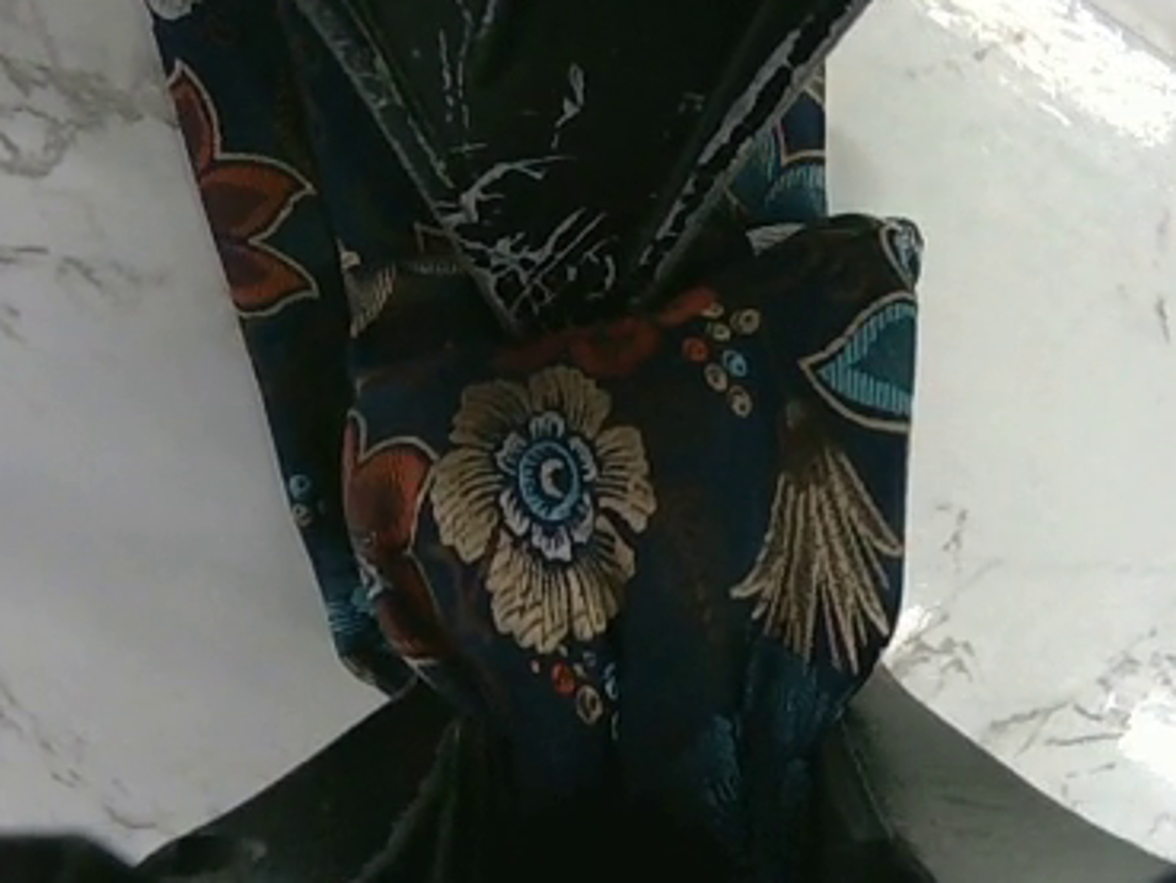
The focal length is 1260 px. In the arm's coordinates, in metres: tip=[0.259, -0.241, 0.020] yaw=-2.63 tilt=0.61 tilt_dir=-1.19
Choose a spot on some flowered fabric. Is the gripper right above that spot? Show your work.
Flowered fabric: at (613, 527)
Where the gripper would land: (664, 616)
Gap right in the picture ≈ -0.008 m
Gap up in the picture ≈ 0.025 m
Picture right, in the arm's axes = (cos(yaw), sin(yaw)) = (cos(-2.63), sin(-2.63)) = (-0.872, -0.490)
Picture up, in the arm's axes = (-sin(yaw), cos(yaw)) = (0.490, -0.872)
Move = gap right * picture right + gap up * picture up = -0.008 * (-0.872, -0.490) + 0.025 * (0.490, -0.872) = (0.019, -0.018) m
Goal = tip + move = (0.259, -0.241) + (0.019, -0.018) = (0.278, -0.259) m
Distance to move = sqrt(0.019^2 + (-0.018)^2) = 0.026 m
Lined up (within 0.02 m)? 0.026 >= 0.02, so no
